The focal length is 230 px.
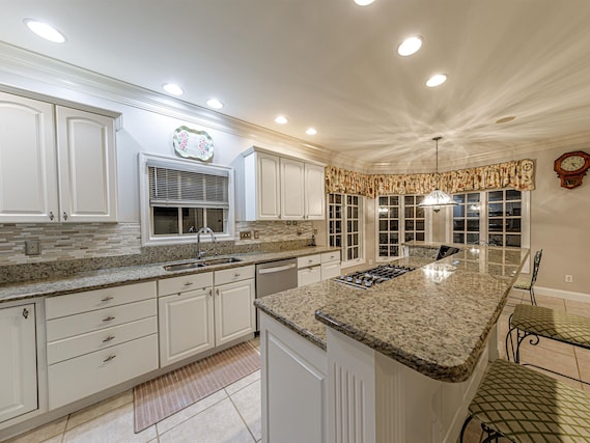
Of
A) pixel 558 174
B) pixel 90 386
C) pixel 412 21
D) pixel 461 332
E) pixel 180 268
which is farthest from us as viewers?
pixel 558 174

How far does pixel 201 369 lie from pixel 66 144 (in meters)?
2.16

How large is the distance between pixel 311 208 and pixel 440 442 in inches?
113

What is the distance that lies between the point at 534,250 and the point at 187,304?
5.33 meters

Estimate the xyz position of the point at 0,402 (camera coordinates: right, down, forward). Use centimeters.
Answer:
(-178, 110, 149)

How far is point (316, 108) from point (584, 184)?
4261 mm

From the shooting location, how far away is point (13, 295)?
153cm

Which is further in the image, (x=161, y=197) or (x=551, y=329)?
(x=161, y=197)

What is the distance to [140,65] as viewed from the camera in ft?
6.49

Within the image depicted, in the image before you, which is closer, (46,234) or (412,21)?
(412,21)

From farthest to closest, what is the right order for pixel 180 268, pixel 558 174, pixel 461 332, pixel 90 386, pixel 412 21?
pixel 558 174
pixel 180 268
pixel 90 386
pixel 412 21
pixel 461 332

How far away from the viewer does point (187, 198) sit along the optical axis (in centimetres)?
274

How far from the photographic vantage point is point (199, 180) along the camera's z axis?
2.83 m

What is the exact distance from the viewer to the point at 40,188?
178 cm

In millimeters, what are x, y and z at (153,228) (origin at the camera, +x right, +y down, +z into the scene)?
(-1487, 77, 2524)

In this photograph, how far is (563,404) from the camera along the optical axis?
2.82ft

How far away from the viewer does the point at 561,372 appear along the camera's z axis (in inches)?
73.5

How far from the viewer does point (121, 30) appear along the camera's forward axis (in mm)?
1625

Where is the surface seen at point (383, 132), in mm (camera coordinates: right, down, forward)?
(1297, -1295, 3262)

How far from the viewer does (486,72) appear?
1861 millimetres

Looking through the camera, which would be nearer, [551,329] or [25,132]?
[551,329]

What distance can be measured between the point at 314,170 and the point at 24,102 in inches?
115

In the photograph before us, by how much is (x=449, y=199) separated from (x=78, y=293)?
402 cm
